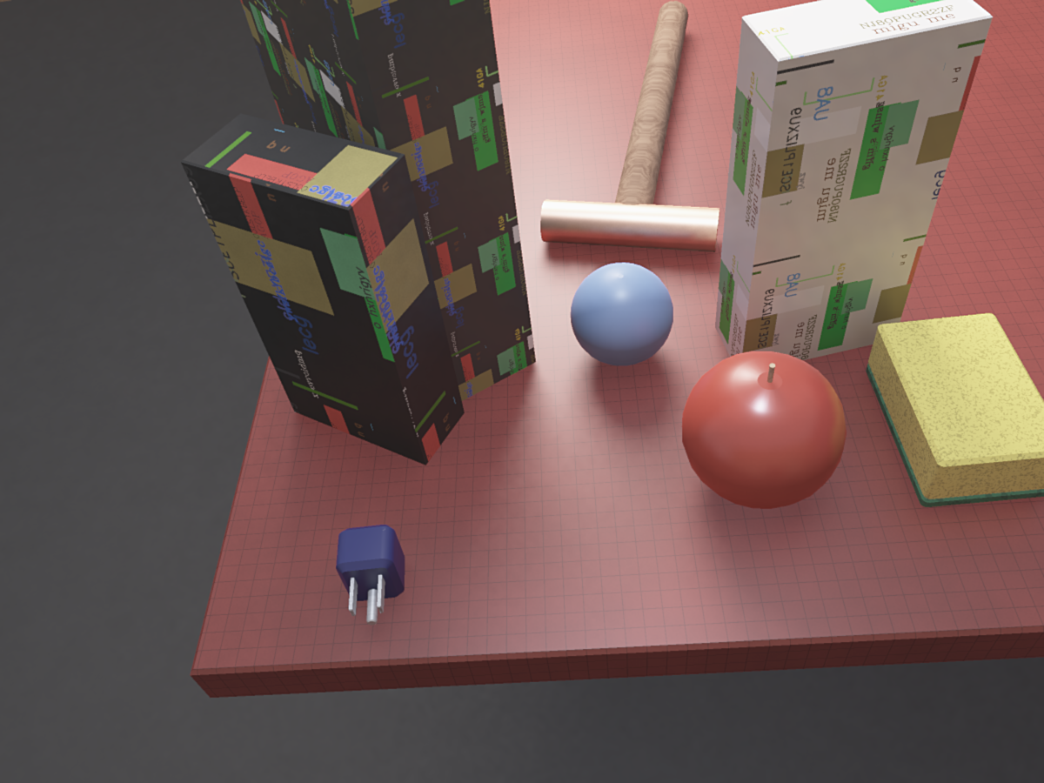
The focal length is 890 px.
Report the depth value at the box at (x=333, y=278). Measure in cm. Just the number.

38.8

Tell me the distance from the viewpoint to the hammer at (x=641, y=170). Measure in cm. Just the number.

58.5

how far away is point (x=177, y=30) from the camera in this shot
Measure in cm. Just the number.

286.6

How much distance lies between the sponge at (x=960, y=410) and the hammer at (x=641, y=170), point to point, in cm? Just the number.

25.9

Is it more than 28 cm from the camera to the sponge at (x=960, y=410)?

Yes

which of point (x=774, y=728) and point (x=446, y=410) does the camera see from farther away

point (x=774, y=728)

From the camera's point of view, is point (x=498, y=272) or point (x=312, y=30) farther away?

point (x=498, y=272)

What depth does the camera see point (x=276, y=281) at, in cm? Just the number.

41.4

